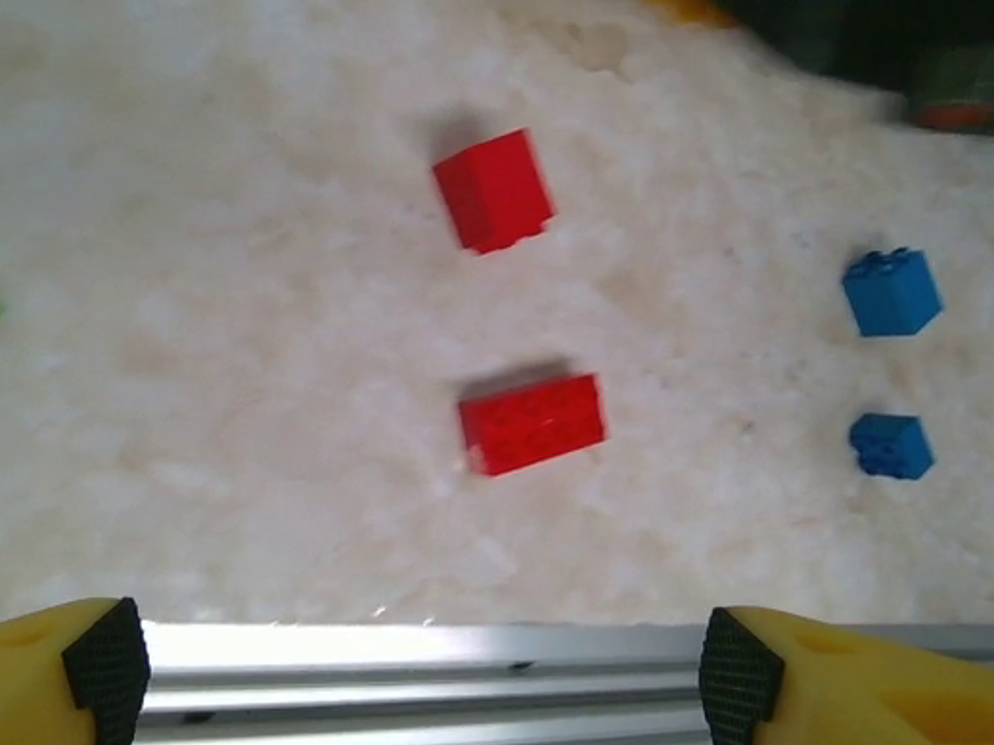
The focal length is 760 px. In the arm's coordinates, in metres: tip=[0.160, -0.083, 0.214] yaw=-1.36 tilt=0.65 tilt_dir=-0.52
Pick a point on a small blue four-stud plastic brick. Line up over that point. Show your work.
Small blue four-stud plastic brick: at (887, 286)
Where the gripper would land: (173, 461)
Offset right in the picture ≈ 0.374 m
Offset up in the picture ≈ 0.081 m
Picture right, in the arm's axes = (cos(yaw), sin(yaw)) = (cos(-1.36), sin(-1.36)) = (0.209, -0.978)
Picture up, in the arm's axes = (-sin(yaw), cos(yaw)) = (0.978, 0.209)
Move = offset right × picture right + offset up × picture up = 0.374 × (0.209, -0.978) + 0.081 × (0.978, 0.209) = (0.157, -0.349) m
Goal = tip + move = (0.160, -0.083) + (0.157, -0.349) = (0.317, -0.432) m
Distance to move = √(0.157² + (-0.349)²) = 0.383 m
Lined up to begin with (within 0.02 m)? 0.383 ≥ 0.02, so no
